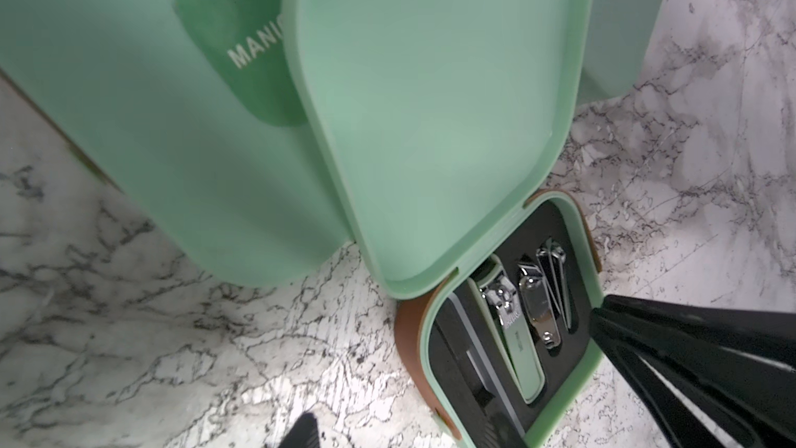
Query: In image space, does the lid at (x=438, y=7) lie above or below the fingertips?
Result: In the photo, the lid at (x=438, y=7) is above the fingertips.
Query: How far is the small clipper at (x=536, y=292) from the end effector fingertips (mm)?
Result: Distance is 102 mm.
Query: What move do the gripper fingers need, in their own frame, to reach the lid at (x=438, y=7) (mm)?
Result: 10 mm to the right, 95 mm up and 32 mm forward, relative to the hand.
